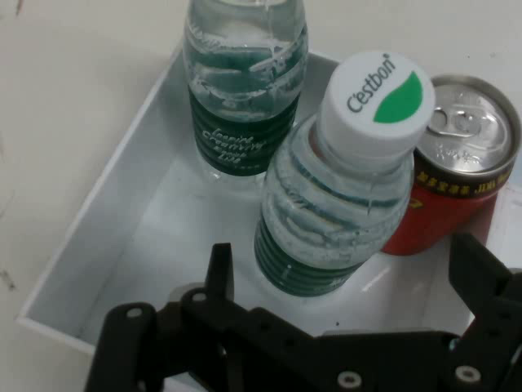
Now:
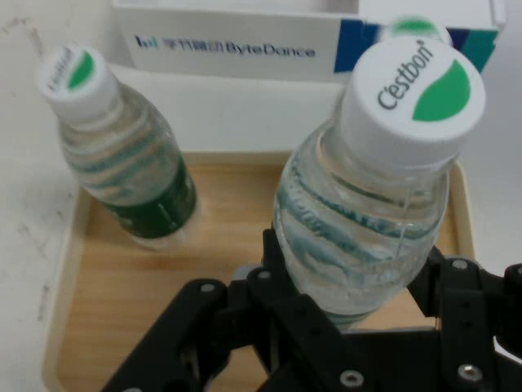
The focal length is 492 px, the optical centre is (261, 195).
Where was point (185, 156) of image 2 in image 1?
out of view
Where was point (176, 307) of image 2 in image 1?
on the gripper
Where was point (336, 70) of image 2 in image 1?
out of view
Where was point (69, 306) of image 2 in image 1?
out of view
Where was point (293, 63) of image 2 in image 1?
out of view
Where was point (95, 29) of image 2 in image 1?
[36, 244]
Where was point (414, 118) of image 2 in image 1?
moved
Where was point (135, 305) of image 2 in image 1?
out of view
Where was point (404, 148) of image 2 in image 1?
moved
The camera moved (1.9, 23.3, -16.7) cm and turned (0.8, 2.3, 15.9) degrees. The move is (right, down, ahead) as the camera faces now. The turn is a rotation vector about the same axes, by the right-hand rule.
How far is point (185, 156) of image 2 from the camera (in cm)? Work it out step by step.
In image 1: out of view, so can't triangulate
Depth by eye ~ 39.7 cm
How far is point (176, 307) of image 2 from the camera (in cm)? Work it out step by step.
In image 1: it moves with the camera, so can't triangulate
Depth by eye ~ 12.9 cm
